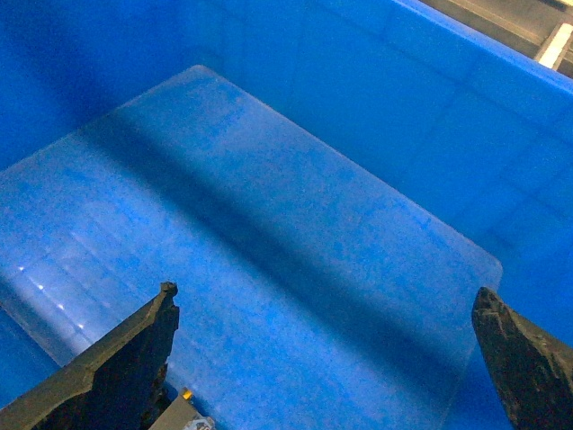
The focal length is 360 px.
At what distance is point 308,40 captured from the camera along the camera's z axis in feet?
1.017

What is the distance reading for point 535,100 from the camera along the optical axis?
0.761ft

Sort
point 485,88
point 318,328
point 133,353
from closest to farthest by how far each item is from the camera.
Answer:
point 133,353 → point 485,88 → point 318,328

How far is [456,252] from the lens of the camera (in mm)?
332

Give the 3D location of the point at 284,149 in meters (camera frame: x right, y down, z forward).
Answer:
(-0.002, -0.066, 0.371)

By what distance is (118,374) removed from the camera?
0.076 metres

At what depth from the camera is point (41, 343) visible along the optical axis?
0.249 m

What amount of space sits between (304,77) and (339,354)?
0.248 m

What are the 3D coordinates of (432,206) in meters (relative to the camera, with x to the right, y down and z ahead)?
(0.140, -0.008, 0.344)

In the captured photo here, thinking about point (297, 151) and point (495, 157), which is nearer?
point (495, 157)

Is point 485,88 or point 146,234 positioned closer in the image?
point 485,88

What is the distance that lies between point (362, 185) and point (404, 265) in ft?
0.293

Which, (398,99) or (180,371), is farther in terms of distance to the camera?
(398,99)

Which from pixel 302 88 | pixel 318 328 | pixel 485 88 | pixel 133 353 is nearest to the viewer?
pixel 133 353

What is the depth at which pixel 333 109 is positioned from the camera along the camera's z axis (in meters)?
0.344

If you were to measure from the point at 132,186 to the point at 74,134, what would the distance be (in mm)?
83

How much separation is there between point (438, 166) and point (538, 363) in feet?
0.851

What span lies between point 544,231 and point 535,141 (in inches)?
3.14

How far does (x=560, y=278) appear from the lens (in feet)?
0.779

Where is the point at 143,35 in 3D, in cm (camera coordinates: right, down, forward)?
(-13.4, -16.9, 34.3)

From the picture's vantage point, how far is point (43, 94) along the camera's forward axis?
0.301m

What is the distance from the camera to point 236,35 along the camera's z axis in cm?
36.1

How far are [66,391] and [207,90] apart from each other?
1.238 ft
